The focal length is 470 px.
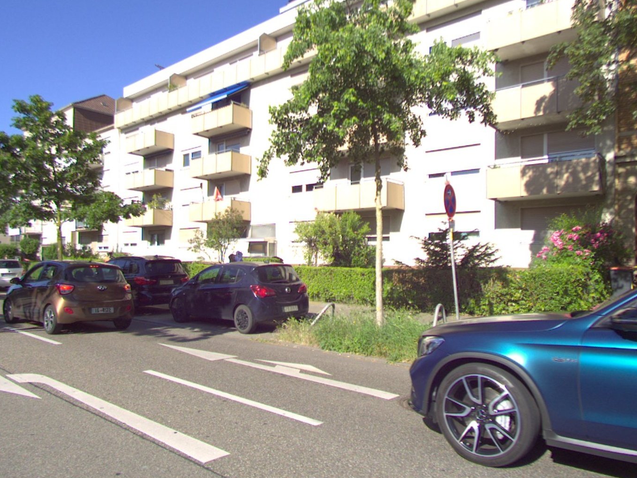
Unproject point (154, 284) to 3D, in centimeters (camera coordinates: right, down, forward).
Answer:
(-456, 124, 1281)

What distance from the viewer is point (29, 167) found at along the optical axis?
662 inches

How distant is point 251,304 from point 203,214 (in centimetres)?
1965

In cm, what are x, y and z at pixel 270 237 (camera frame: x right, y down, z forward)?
(-281, -11, 2689)

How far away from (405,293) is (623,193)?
8.93 meters

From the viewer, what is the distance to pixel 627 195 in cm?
1591

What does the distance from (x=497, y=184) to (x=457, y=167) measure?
9.74 feet

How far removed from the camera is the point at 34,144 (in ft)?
54.7

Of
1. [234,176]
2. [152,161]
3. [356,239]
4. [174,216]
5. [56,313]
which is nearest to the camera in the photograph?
[56,313]

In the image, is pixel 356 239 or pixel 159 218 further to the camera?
pixel 159 218

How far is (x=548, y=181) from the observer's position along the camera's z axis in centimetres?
1610

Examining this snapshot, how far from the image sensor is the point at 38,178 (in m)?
16.5

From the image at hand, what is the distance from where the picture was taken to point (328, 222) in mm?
18677

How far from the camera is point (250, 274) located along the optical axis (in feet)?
32.3

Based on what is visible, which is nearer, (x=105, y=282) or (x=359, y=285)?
(x=105, y=282)

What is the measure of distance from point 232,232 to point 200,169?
947cm

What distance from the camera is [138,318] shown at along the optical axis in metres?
9.71

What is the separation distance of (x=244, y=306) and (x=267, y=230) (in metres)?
17.5

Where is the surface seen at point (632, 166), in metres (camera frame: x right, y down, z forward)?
(10.40, -2.33, 15.86)

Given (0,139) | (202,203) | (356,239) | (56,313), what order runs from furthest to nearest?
(202,203) → (356,239) → (0,139) → (56,313)

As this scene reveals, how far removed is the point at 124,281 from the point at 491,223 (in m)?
14.3

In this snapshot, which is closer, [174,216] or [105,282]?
[105,282]

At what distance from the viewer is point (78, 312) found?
28.1 feet
